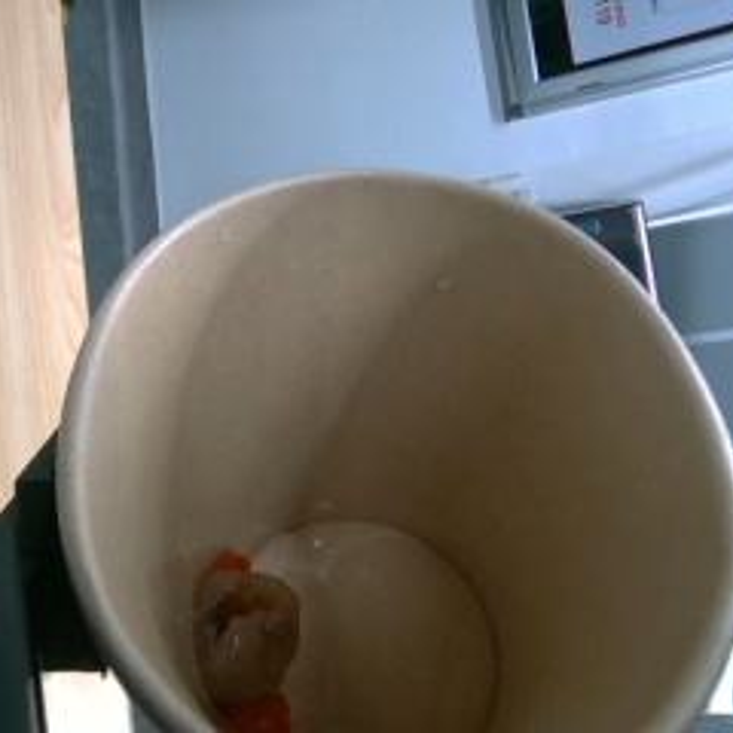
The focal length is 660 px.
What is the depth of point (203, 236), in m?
0.09
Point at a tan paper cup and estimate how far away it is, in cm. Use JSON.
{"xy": [389, 404], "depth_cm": 13.7}
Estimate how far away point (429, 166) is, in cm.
142.5
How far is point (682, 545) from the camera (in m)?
0.08
